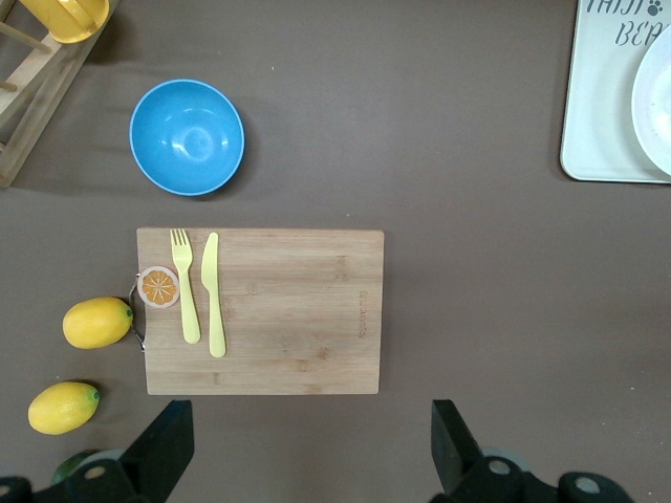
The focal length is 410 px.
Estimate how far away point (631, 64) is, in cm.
54.7
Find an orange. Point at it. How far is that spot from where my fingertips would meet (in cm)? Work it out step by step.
Where the fingertips would meet: pixel (313, 409), depth ~ 16.4 cm
Orange: pixel (157, 282), depth ~ 54.5 cm
Ahead = object depth - fingertip depth = 54.5 - 16.4 = 38.1 cm
Right of the fingertips ~ -23.4 cm
Down from the fingertips ~ -2.7 cm
Straight-line distance = sqrt(ahead**2 + right**2 + down**2) = sqrt(38.1**2 + (-23.4)**2 + (-2.7)**2) = 44.8 cm
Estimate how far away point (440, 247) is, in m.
0.573
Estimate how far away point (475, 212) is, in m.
0.567
